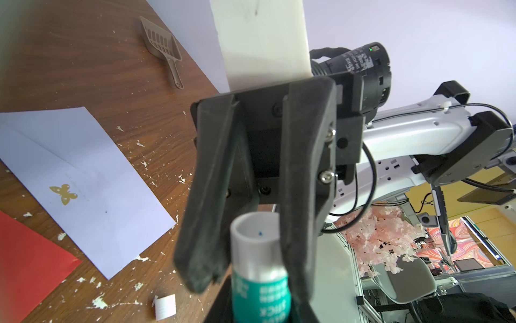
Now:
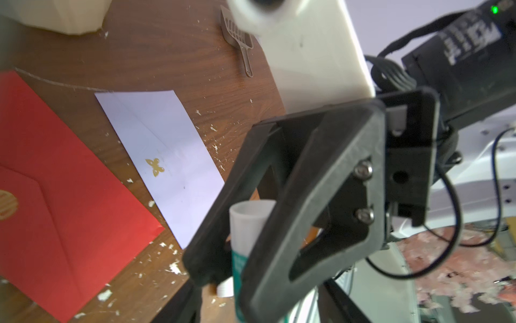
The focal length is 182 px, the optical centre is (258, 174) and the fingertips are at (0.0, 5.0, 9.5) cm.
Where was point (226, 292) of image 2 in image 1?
[166, 313]
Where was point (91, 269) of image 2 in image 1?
out of view
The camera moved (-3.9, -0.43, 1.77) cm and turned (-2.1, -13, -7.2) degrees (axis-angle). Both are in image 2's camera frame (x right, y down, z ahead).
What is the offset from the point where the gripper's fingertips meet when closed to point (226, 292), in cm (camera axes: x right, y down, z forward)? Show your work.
In image 1: (166, 313)
Lens distortion: small
Without the rotation = (166, 313) rotated by (2.1, 13, 7.2) degrees = (201, 282)
Parallax in x = 201 - 226 = -25 px
Pixels from centre = 201 - 258 = -57 px
Depth = (focal length × move right - pixels from centre × move ahead) / parallax = (182 × (-3.9) - (-57) × 1.77) / (-25) = (-709.8 - (-100.89)) / (-25) = -608.91 / (-25) = 24.4 cm
Right of the camera ≈ -4.4 cm
Down from the camera ≈ 14.7 cm
Offset = (right, down, depth) - fingertips = (-4.4, 14.7, 24.4) - (0.0, 5.0, 9.5) = (-4.4, 9.7, 14.9) cm
Is that point where the fingertips would close? no
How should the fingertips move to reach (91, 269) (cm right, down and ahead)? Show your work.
In image 1: out of view, so can't triangulate
Estimated depth ≈ 18.0 cm
Right of the camera ≈ -16.7 cm
Down from the camera ≈ 8.7 cm
Offset = (right, down, depth) - fingertips = (-16.7, 8.7, 18.0) - (0.0, 5.0, 9.5) = (-16.7, 3.7, 8.5) cm
Is that point where the fingertips would close? no
